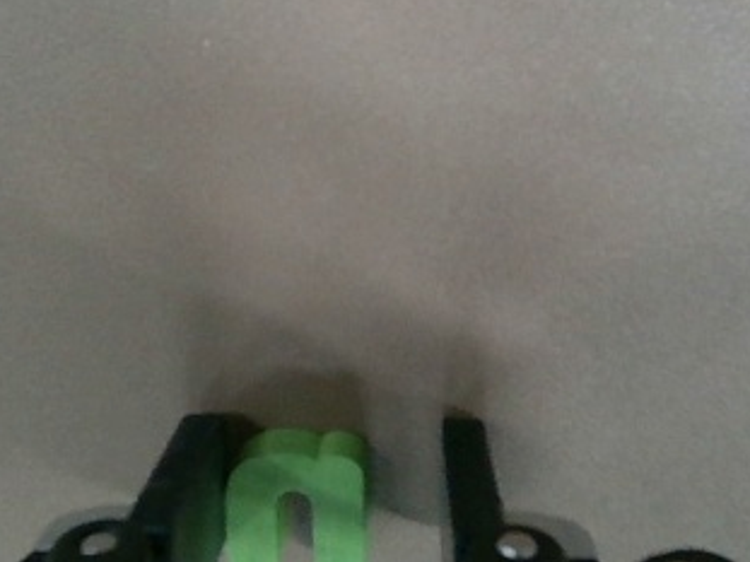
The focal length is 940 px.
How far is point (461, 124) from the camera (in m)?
0.144
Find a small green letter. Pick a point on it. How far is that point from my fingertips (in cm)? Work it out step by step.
Where the fingertips would meet: pixel (327, 503), depth ≈ 16.4 cm
Small green letter: pixel (321, 466), depth ≈ 14.9 cm
Ahead = object depth − fingertip depth = 14.9 − 16.4 = -1.5 cm
Right of the fingertips ≈ 0.0 cm
Down from the fingertips ≈ -1.2 cm
Distance = √(ahead² + right² + down²) = √((-1.5)² + 0.0² + (-1.2)²) = 1.9 cm
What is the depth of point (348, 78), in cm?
14.3
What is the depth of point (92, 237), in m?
0.151
